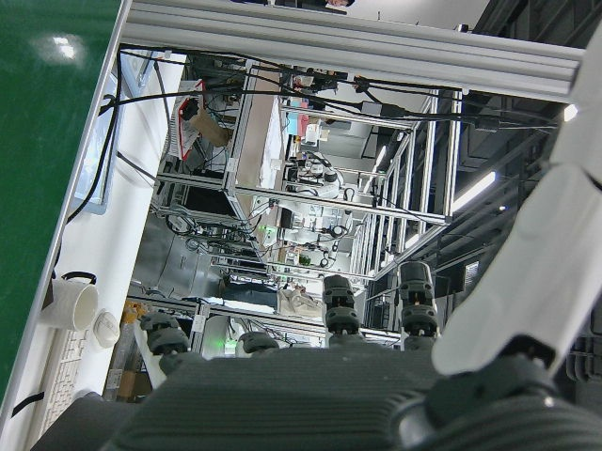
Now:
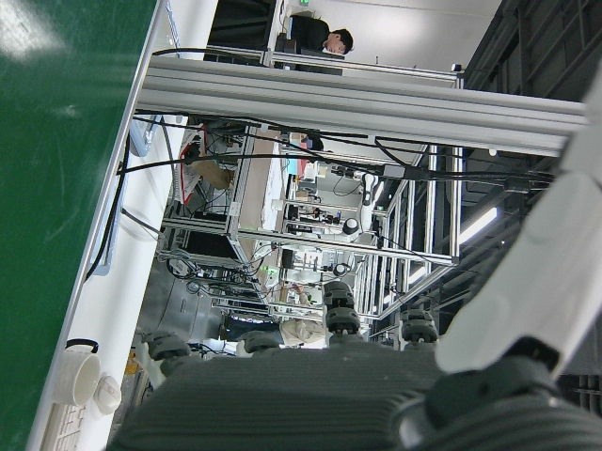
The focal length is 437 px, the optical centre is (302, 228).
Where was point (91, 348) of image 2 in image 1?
[89, 280]
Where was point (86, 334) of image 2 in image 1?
[83, 267]
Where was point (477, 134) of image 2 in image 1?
[451, 73]
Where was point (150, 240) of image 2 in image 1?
[147, 186]
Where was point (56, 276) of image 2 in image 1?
[51, 175]
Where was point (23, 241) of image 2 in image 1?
[20, 135]
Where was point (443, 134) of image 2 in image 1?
[419, 73]
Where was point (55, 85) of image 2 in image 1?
out of view
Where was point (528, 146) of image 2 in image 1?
[499, 85]
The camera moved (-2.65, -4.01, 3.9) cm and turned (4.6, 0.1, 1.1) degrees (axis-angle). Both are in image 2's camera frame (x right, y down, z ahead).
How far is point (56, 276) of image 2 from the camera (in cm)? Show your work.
Same point in image 1: (51, 175)
Lens distortion: small
Corrected for the turn = (51, 175) rotated by (-4.6, -0.1, -1.1) degrees = (51, 215)
Disparity in y = 215 - 276 = -61 px
Pixels from centre = 215 - 228 = -13 px
Depth = (focal length * move down - pixels from centre * move ahead) / disparity = (437 * (-4.01) - (-13) * 3.9) / (-61) = (-1752.37 - (-50.7)) / (-61) = -1701.67 / (-61) = 27.9 cm
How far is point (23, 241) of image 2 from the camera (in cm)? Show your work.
Same point in image 1: (20, 135)
Lens distortion: small
Corrected for the turn = (20, 135) rotated by (-4.6, -0.1, -1.1) degrees = (21, 176)
Disparity in y = 176 - 241 = -65 px
Pixels from centre = 176 - 228 = -52 px
Depth = (focal length * move down - pixels from centre * move ahead) / disparity = (437 * (-4.01) - (-52) * 3.9) / (-65) = (-1752.37 - (-202.8)) / (-65) = -1549.57 / (-65) = 23.8 cm
